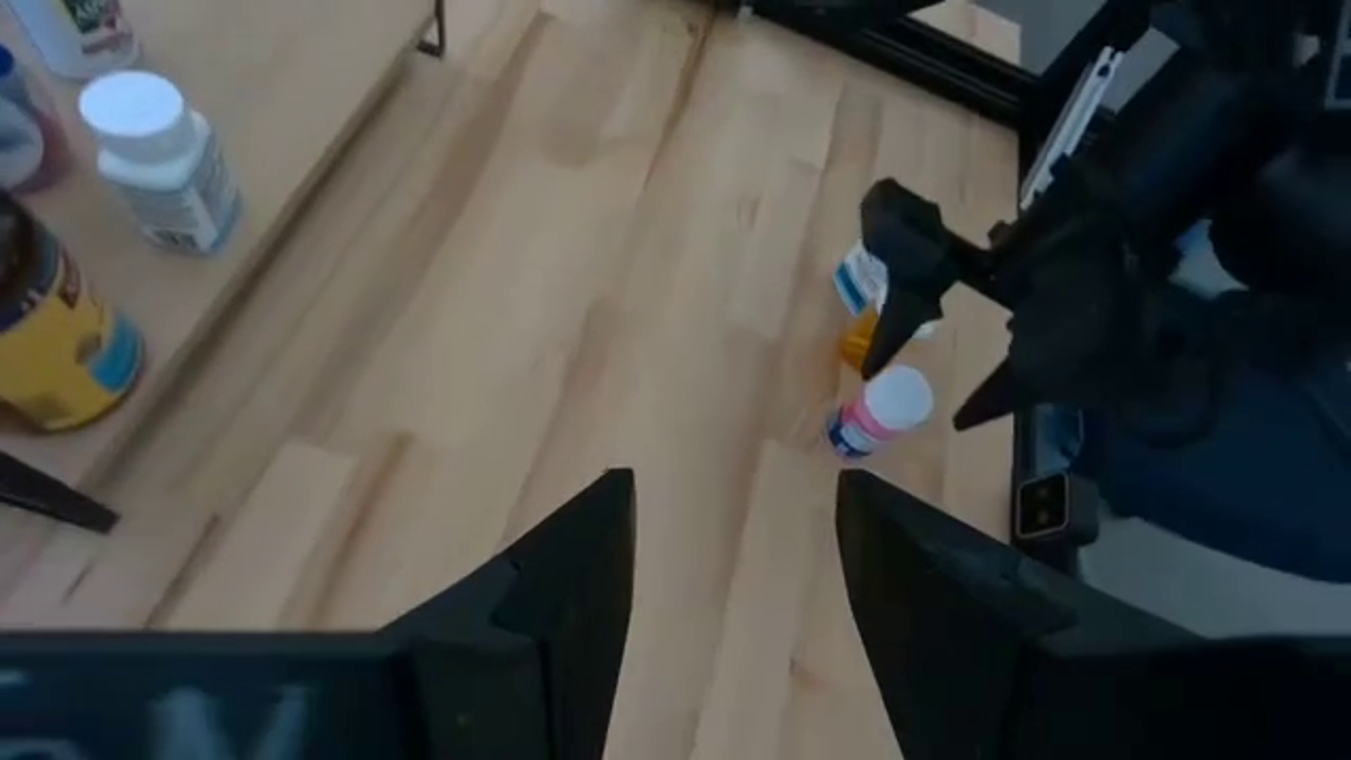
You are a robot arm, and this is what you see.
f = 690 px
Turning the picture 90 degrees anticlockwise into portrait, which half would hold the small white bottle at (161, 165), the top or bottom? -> bottom
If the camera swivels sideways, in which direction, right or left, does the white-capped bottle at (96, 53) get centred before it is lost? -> left
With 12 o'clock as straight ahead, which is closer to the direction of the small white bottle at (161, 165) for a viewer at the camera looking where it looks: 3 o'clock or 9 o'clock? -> 9 o'clock
